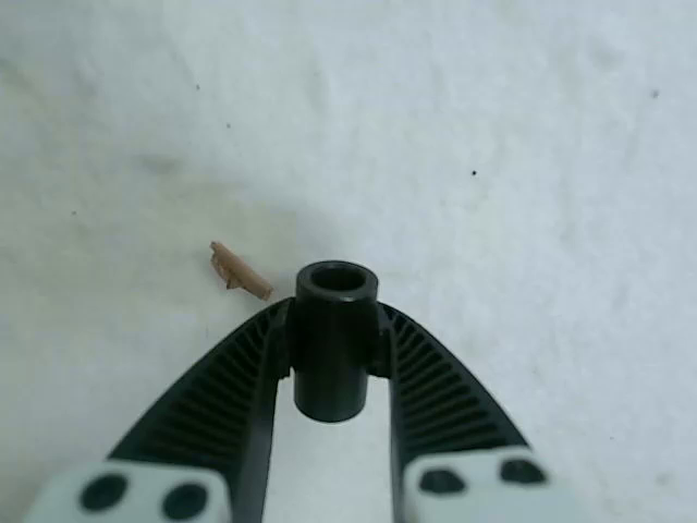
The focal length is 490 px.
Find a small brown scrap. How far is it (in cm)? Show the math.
Location: (237, 275)
Edges: (212, 255), (265, 300)
Size in the image = sqrt((265 - 212)^2 + (300 - 255)^2) = 70 px
Physical size: about 2.0 cm
Distance = focal length * physical size / size in the image = 490 * 2.0 / 70 = 14.0 cm
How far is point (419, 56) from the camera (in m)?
0.130
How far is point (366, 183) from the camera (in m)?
0.137
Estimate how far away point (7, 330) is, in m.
0.146
